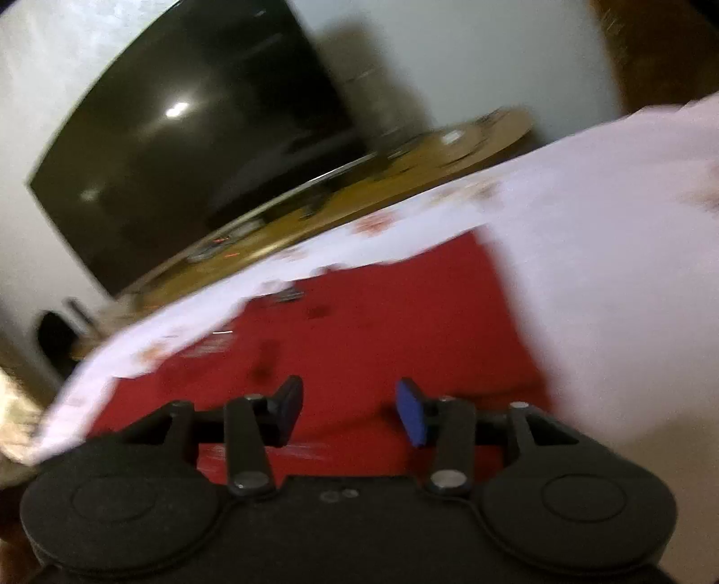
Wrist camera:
The z-distance from the camera to the spot at (633, 299) is 172 mm.
From the lens, the spot at (168, 206) is about 866 mm away.
The bedsheet located at (606, 251) is at a depth of 213 mm.
From the lens, the spot at (126, 315) is about 1072 mm away.
The spot at (231, 56) is at a depth of 612 mm.
The spot at (623, 237) lies at roughly 213 mm from the camera.
The spot at (406, 86) sits 893 mm from the camera.
Measured from the camera, the spot at (232, 344) is 350 mm away.
